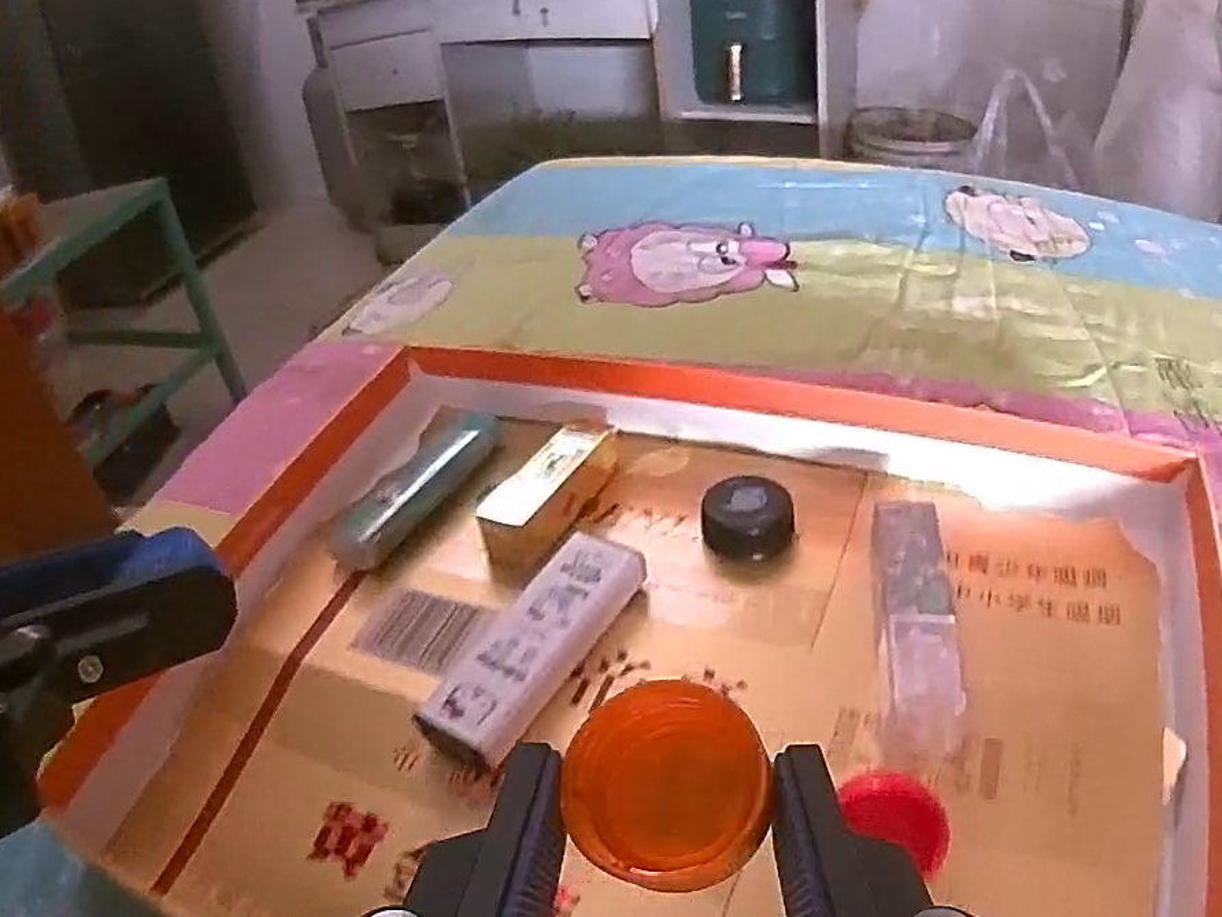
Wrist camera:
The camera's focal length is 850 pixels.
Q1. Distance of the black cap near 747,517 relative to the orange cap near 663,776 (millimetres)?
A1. approximately 154 mm

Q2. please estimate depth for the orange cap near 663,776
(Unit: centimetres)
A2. approximately 11.5 cm

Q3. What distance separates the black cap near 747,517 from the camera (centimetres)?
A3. approximately 26.2 cm

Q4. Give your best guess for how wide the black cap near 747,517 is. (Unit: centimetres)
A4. approximately 2.9 cm

